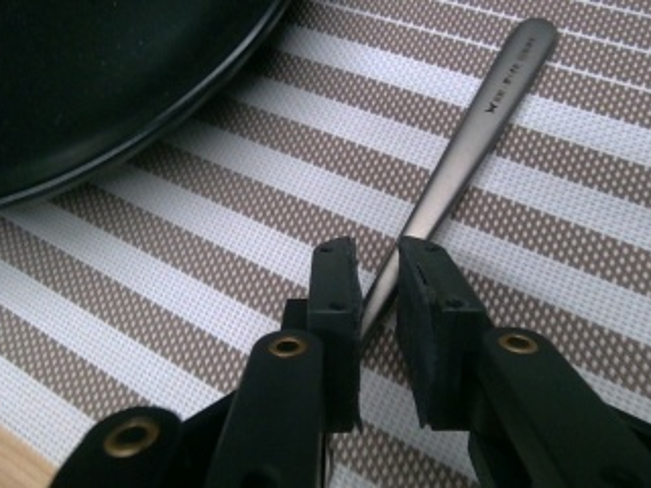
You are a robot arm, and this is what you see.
(1) what is distance of the utensil at (479, 133) to the camera
Solution: The camera is 120 mm from the utensil at (479, 133).
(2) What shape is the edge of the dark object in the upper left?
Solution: Its edge is curved, like part of a circle.
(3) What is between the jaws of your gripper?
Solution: a metal utensil handle
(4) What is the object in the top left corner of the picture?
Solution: a black plate or pan
(5) how far is the black plate at (62, 92) from point (511, 82) in real life
Solution: Somewhere around 142 mm.
